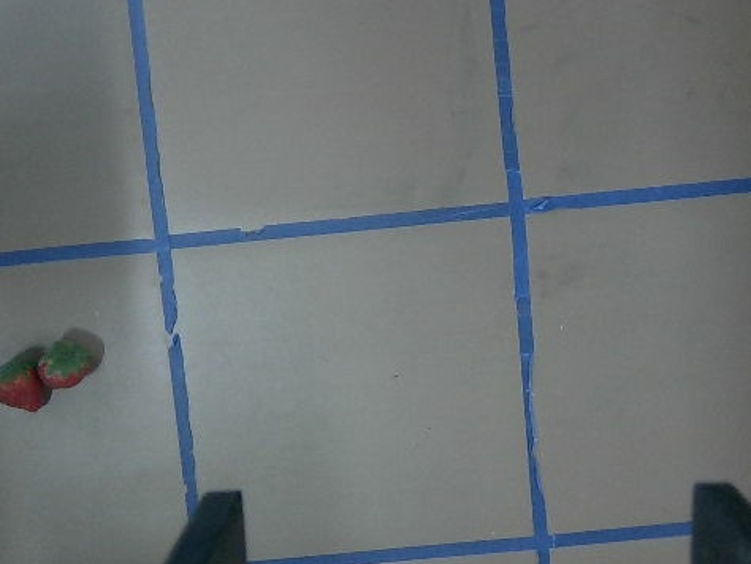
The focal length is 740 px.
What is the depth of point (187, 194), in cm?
50.1
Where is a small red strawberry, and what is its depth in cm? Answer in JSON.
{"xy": [19, 388], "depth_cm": 48.8}
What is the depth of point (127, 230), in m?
0.50
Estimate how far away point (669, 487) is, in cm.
51.8
